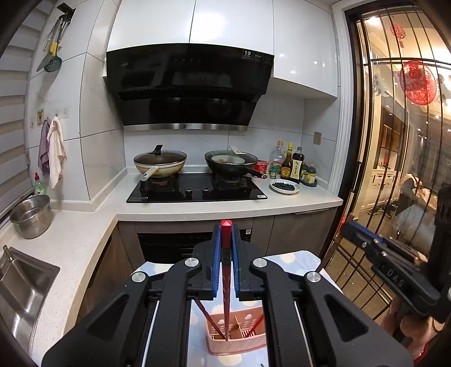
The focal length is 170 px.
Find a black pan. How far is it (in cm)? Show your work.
Pixel: (224, 167)
Endpoints: (235, 177), (236, 154)
Size in pixels = √((236 − 235)² + (177 − 154)²) = 23 px
True size ≈ 13.9 cm
Depth = focal length × true size / size in pixels = 170 × 13.9 / 23 = 102.7 cm
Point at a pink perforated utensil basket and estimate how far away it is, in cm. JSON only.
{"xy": [246, 318], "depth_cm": 29.0}
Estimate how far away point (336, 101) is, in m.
0.932
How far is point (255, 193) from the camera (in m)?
0.992
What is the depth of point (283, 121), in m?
1.323
